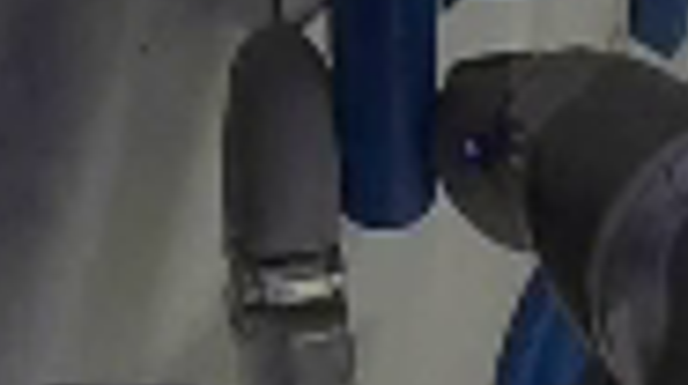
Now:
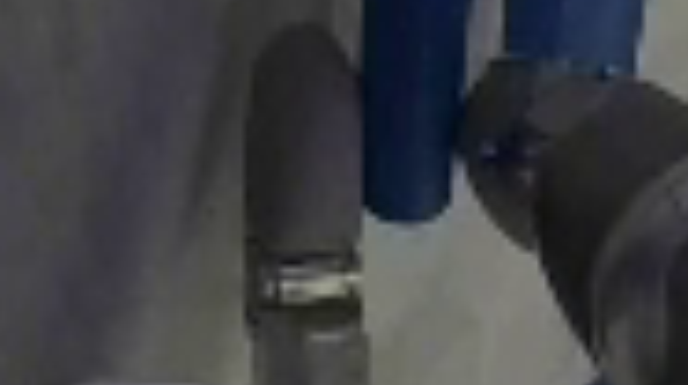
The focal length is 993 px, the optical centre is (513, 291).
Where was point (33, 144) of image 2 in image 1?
out of view
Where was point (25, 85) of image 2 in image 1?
out of view
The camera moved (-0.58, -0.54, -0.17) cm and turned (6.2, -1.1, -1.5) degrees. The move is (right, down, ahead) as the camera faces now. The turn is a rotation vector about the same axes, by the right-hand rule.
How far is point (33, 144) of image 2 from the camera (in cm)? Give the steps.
Match in image 1: out of view, so can't triangulate
Estimated depth ~ 10.7 cm
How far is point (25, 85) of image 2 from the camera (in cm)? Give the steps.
Match in image 1: out of view, so can't triangulate
Estimated depth ~ 10.3 cm
